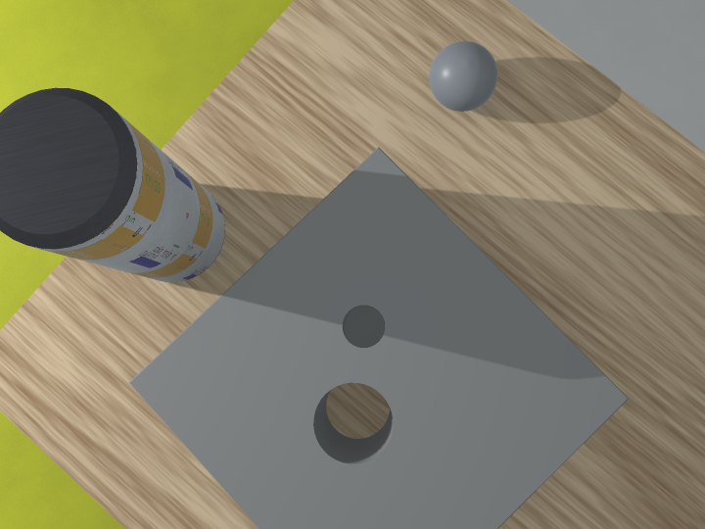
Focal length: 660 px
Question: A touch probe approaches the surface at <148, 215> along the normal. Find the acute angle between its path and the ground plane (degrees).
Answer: 0

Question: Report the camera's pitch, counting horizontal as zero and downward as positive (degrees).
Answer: 83

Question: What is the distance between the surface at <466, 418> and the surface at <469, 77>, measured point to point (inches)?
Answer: 6

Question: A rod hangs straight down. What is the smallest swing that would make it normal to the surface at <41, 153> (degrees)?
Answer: 0

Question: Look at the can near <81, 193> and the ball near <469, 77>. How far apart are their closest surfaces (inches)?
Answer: 5

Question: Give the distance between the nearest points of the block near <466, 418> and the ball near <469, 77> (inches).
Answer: 2

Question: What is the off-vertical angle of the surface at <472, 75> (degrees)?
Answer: 68

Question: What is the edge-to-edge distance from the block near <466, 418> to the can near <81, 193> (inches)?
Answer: 1

